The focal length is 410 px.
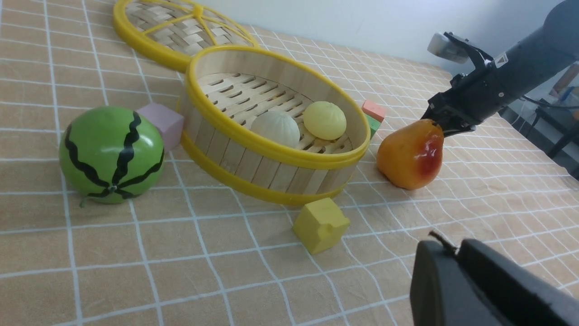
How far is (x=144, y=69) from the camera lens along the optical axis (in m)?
0.514

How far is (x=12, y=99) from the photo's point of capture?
1.246 ft

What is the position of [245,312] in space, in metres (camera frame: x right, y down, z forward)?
(-0.034, 0.107, 0.305)

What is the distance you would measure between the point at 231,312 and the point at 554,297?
0.248 metres

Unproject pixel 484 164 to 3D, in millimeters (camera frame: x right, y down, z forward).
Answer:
(340, -7, 722)

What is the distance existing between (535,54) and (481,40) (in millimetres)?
792

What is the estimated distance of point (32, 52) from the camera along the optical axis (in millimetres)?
447

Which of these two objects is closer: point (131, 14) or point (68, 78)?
point (68, 78)

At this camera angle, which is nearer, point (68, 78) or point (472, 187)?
point (68, 78)

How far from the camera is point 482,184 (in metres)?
0.652

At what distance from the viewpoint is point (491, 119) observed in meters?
0.960

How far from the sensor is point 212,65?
0.498 meters

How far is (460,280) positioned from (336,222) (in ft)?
0.924

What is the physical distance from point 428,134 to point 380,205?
0.354ft

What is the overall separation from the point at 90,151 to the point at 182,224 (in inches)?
3.79

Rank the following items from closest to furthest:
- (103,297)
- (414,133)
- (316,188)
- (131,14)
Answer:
(103,297) → (316,188) → (414,133) → (131,14)

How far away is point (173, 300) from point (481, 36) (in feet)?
3.759

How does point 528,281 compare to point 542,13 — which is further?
point 542,13

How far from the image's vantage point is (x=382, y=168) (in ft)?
1.763

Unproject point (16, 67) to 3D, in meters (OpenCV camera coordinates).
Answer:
(-0.280, -0.103, 0.417)

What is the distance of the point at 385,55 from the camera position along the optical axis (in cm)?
102.8

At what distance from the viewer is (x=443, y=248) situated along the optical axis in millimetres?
108

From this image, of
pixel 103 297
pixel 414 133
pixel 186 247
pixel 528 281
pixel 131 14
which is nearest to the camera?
pixel 528 281
